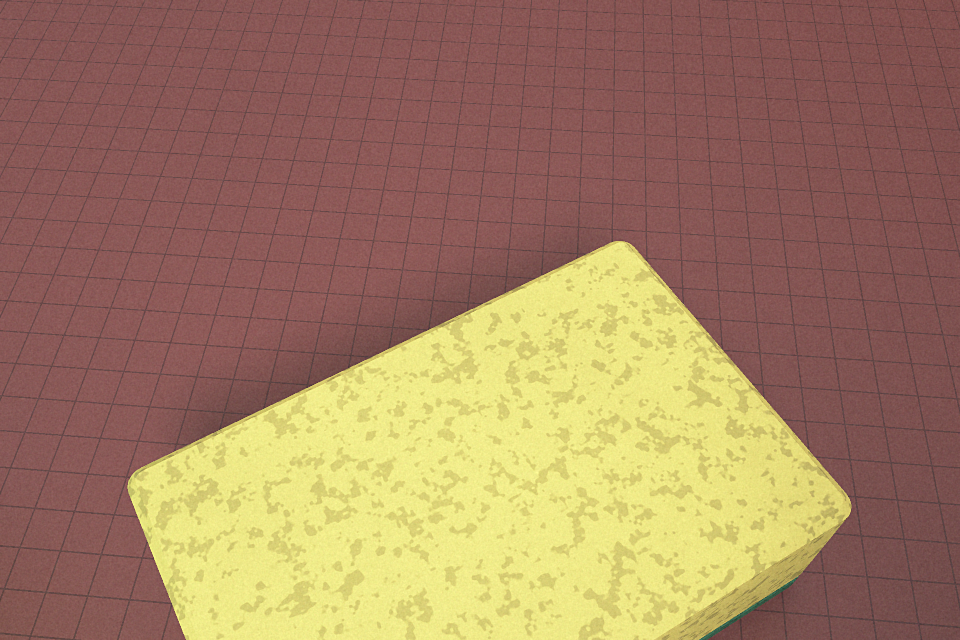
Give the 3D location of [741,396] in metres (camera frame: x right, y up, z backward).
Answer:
(0.049, -0.014, -0.176)

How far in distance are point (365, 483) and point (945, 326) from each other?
0.15 metres

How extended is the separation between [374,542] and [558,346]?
0.05 meters

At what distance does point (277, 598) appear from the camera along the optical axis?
15.5cm

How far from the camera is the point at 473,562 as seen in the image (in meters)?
0.16

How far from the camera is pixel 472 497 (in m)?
0.17

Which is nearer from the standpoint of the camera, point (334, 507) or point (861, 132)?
point (334, 507)

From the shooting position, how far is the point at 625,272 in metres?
0.19

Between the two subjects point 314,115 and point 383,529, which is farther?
point 314,115

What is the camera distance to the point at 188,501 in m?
0.17

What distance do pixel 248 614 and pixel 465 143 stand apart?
0.16m

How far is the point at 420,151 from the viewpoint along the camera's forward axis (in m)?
0.27

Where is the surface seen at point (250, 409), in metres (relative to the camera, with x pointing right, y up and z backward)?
(-0.054, -0.021, -0.221)

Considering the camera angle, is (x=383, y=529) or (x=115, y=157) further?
(x=115, y=157)

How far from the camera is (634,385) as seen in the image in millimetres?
178

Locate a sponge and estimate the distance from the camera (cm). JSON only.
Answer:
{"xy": [500, 483], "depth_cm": 16.7}

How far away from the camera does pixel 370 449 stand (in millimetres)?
171

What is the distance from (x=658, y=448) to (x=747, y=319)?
3.00 inches
